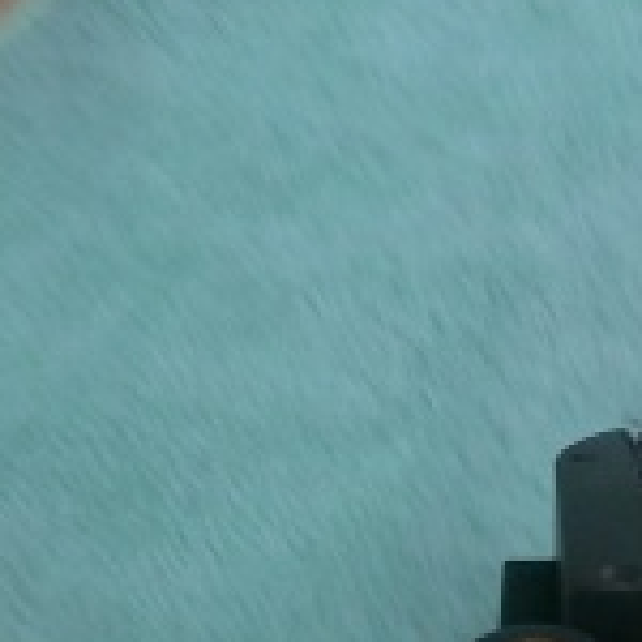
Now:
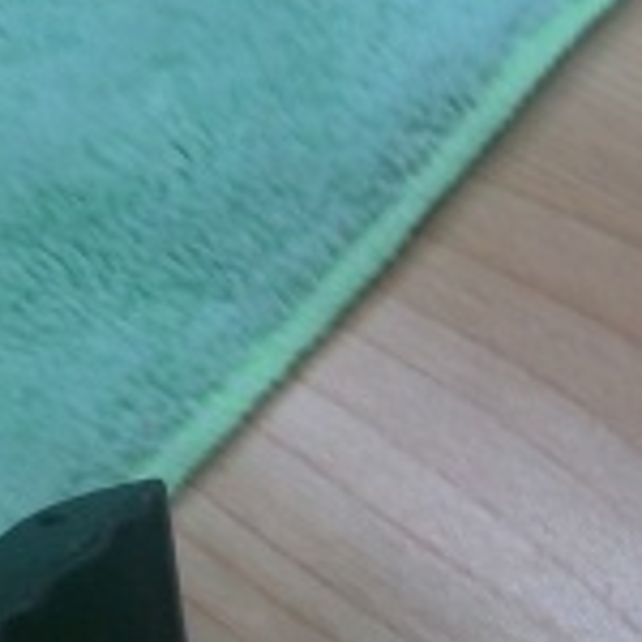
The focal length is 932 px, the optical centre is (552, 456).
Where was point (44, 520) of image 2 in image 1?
on the gripper
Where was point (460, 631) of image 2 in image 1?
out of view
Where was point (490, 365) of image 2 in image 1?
out of view
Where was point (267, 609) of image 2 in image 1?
out of view
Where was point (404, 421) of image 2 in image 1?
out of view
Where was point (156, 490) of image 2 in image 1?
on the gripper
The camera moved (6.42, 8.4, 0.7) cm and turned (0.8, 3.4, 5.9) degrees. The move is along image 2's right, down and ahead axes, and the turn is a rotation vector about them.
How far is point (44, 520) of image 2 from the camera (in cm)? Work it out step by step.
Match in image 1: it moves with the camera, so can't triangulate
Estimated depth ≈ 7.6 cm
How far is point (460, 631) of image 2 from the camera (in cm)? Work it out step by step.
Match in image 1: out of view, so can't triangulate
Estimated depth ≈ 10.5 cm
